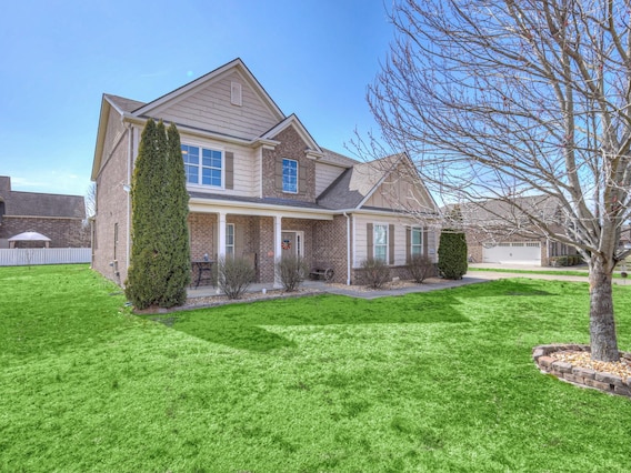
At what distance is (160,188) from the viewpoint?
8409 millimetres

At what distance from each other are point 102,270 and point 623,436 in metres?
18.4

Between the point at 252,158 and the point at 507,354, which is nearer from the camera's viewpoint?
the point at 507,354

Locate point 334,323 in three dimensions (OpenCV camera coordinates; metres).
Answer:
(0.41, 1.93, 7.03)

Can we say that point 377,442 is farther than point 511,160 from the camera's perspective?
No

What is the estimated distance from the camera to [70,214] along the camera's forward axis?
1091 inches

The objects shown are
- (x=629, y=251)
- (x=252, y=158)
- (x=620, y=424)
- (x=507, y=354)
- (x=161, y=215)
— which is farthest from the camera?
(x=252, y=158)

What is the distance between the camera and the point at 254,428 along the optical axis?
2.96 meters

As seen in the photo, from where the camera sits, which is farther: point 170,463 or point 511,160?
point 511,160

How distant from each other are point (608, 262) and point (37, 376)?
7.72m

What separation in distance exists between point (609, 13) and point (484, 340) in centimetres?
492

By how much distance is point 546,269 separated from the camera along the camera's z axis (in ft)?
77.1

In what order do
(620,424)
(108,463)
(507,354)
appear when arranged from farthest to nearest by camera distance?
(507,354), (620,424), (108,463)

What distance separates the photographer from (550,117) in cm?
376

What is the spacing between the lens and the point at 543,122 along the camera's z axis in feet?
11.1

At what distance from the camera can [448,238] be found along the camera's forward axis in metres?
15.3

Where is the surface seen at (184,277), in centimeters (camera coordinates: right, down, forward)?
(-367, 114, 871)

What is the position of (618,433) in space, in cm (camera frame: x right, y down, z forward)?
(273, 179, 300)

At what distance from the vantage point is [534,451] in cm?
272

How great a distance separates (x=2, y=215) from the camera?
2508cm

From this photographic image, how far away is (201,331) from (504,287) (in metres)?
12.5

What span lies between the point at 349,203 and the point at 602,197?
999 centimetres

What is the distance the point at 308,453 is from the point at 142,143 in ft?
28.3
